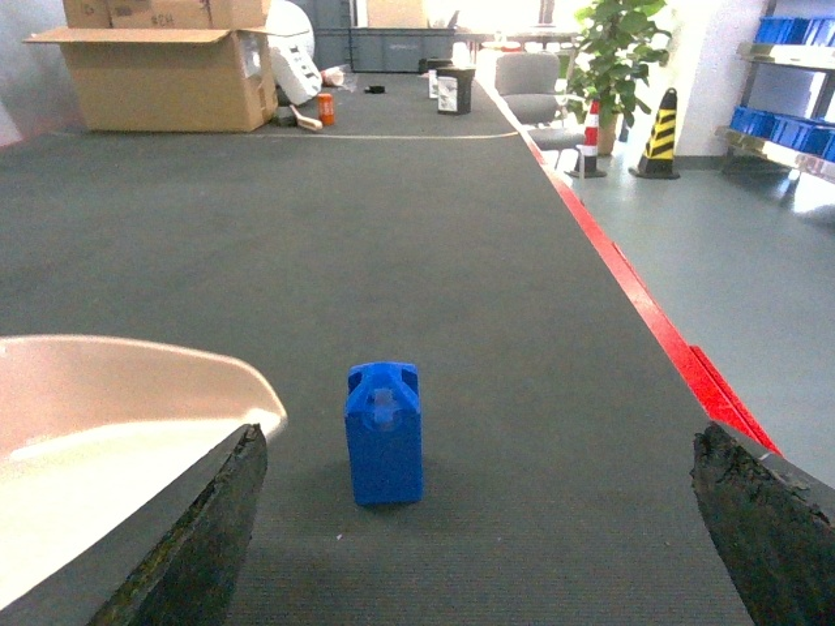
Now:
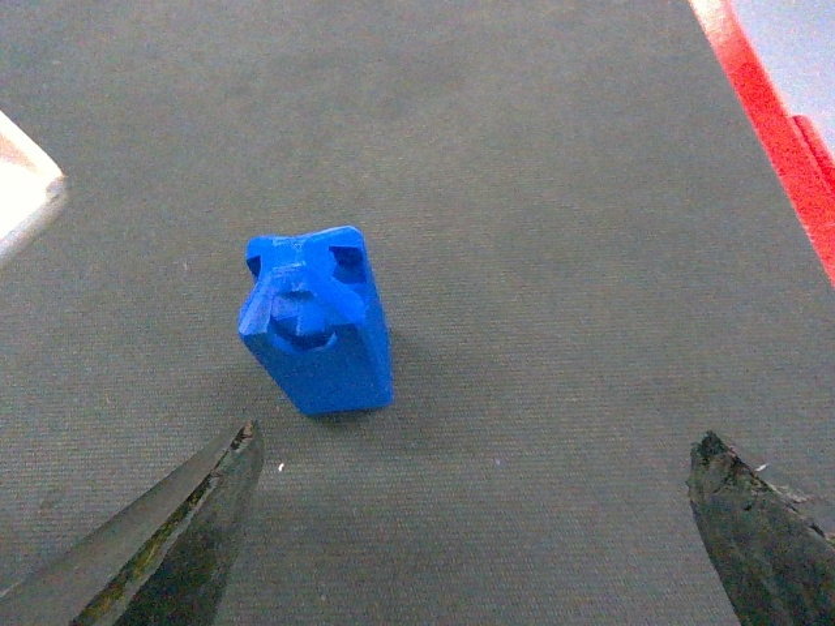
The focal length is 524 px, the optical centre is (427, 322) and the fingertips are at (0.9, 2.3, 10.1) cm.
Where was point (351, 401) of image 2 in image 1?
[395, 491]
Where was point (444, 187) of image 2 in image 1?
[457, 373]
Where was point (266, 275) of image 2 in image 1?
[366, 378]
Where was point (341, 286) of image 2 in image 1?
[408, 388]
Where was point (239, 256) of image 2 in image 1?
[312, 405]
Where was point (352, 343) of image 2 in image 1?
[411, 428]
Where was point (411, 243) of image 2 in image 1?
[435, 404]
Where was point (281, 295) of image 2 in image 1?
[374, 389]
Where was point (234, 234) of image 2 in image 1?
[310, 392]
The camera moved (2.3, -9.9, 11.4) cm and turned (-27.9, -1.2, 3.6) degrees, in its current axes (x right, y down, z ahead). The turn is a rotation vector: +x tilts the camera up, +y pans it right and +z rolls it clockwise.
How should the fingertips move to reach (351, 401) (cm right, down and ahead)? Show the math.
Same point in image 1: (395, 491)
Lens distortion: small
With the camera's turn undone = (395, 491) rotated by (27.9, 1.2, -3.6) degrees = (409, 231)
Disparity in y = 231 − 401 = -170 px
Pixels from centre = 231 − 322 = -91 px
Depth = (focal length × move down − pixels from centre × move ahead) ÷ disparity = (524 × (-9.9) − (-91) × 11.4) ÷ (-170) = (-5187.6 − (-1037.4)) ÷ (-170) = -4150.2 ÷ (-170) = 24.4 cm
Right of the camera = (x − centre x) × depth ÷ focal length = (351 − 427) × 24.4 ÷ 524 = -3.5 cm
Down from the camera = (y − centre y) × depth ÷ focal length = (401 − 322) × 24.4 ÷ 524 = 3.7 cm
From the fingertips = (right, down, depth) − fingertips = (-3.5, 3.7, 24.4) − (0.9, 2.3, 10.1) = (-4.4, 1.4, 14.3) cm
Between the fingers? no
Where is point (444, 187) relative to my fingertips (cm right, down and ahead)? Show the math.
Same point in image 1: (457, 373)
Lens distortion: small
With the camera's turn undone = (457, 373) rotated by (27.9, 1.2, -3.6) degrees = (466, 104)
Disparity in y = 104 − 187 = -83 px
Pixels from centre = 104 − 322 = -218 px
Depth = (focal length × move down − pixels from centre × move ahead) ÷ disparity = (524 × (-9.9) − (-218) × 11.4) ÷ (-83) = (-5187.6 − (-2485.2)) ÷ (-83) = -2702.4 ÷ (-83) = 32.6 cm
Right of the camera = (x − centre x) × depth ÷ focal length = (444 − 427) × 32.6 ÷ 524 = 1.1 cm
Down from the camera = (y − centre y) × depth ÷ focal length = (187 − 322) × 32.6 ÷ 524 = -8.4 cm
From the fingertips = (right, down, depth) − fingertips = (1.1, -8.4, 32.6) − (0.9, 2.3, 10.1) = (0.2, -10.7, 22.5) cm
Between the fingers? no
